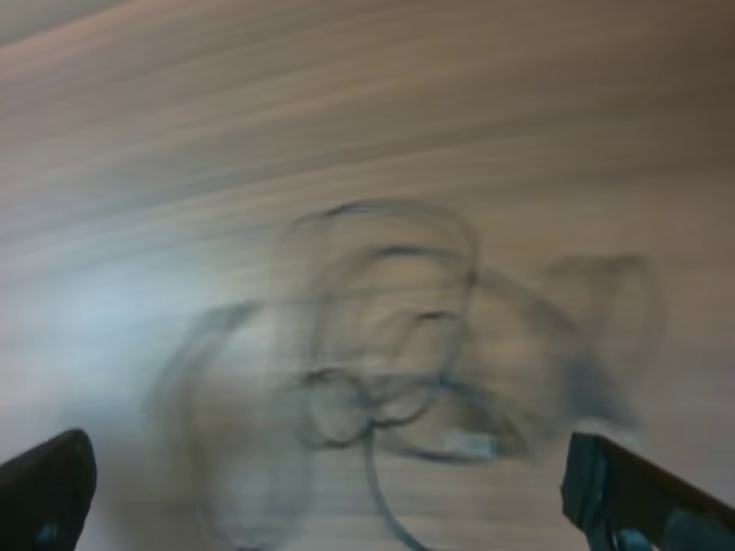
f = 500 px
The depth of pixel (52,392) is 0.355 metres.
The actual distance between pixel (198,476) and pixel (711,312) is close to 0.324 metres.
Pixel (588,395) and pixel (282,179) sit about 0.248 metres from each other.
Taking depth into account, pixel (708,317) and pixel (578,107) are 0.153 metres apart.
